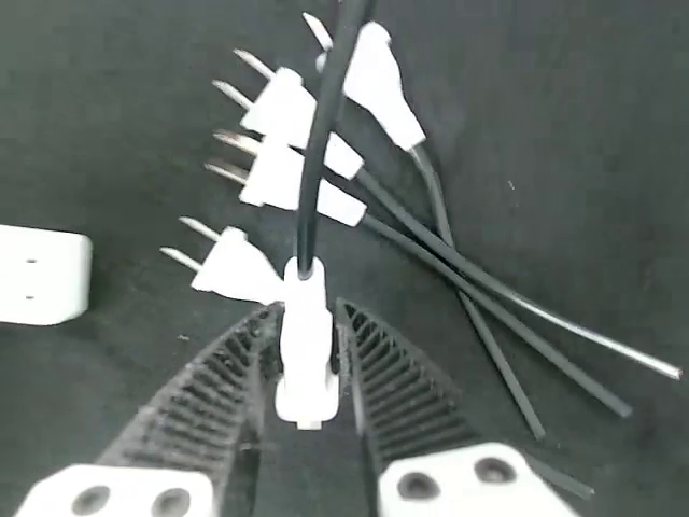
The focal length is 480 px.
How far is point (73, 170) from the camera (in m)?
0.164
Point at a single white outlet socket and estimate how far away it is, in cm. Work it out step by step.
Pixel: (38, 275)
Endpoints: (39, 325), (47, 230)
Apparent size = √((47 − 39)² + (325 − 230)²) = 95 px
Actual size ≈ 3.2 cm
Distance = focal length × actual size ÷ apparent size = 480 × 3.2 ÷ 95 = 16.2 cm
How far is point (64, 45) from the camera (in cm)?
15.7
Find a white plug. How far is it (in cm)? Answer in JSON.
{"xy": [304, 361], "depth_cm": 12.0}
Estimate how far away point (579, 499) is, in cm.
20.4
